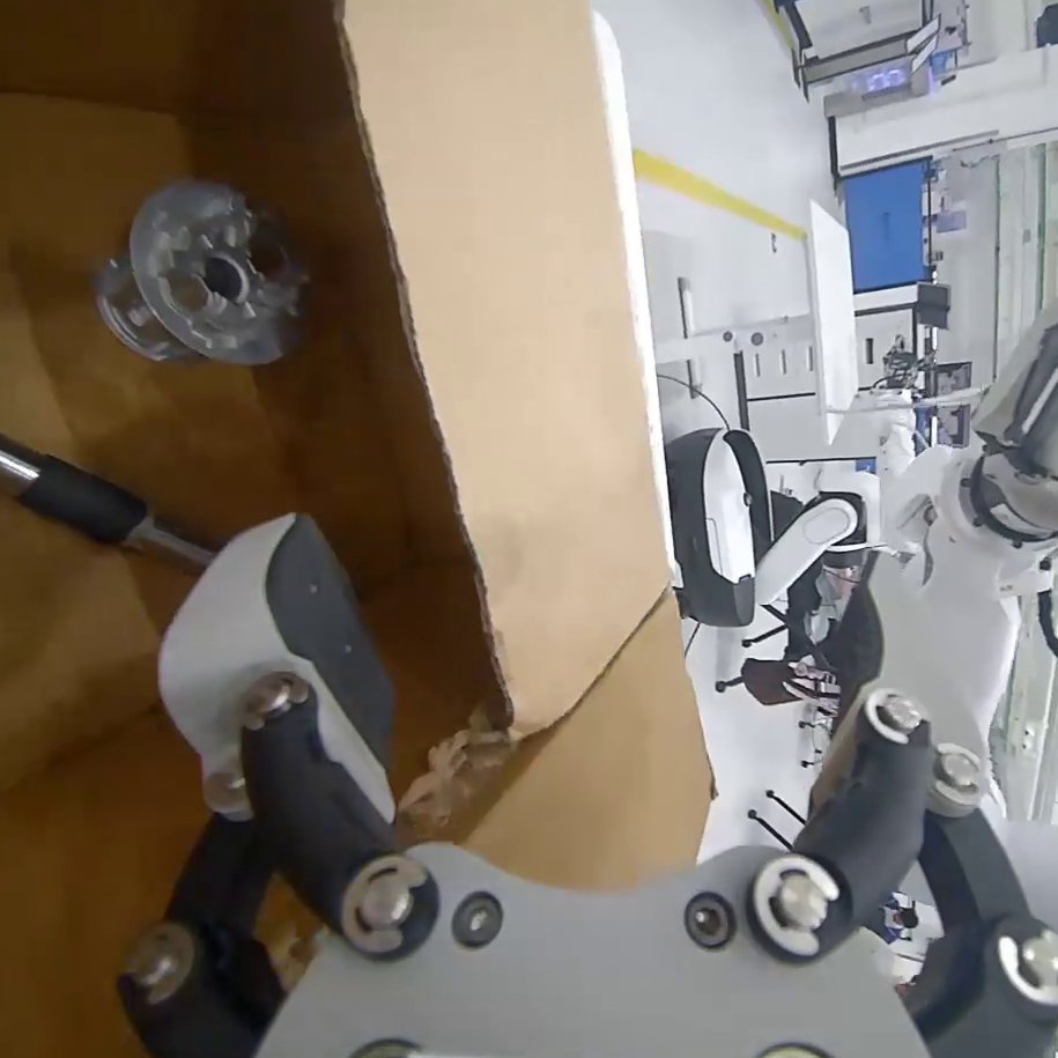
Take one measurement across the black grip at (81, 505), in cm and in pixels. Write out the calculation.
True size ≈ 2.0 cm
Edge pixels: (71, 528), (96, 475)
Size in the image = √((96 − 71)² + (528 − 475)²) = 59 px
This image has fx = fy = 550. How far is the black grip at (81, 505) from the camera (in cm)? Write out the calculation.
Depth = focal length × true size / size in the image = 550 × 2.0 / 59 = 18.6 cm
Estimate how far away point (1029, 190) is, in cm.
489.6
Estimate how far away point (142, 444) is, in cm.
20.3
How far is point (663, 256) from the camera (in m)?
2.21
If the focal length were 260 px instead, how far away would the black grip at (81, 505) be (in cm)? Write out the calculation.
Depth = focal length × true size / size in the image = 260 × 2.0 / 59 = 8.8 cm
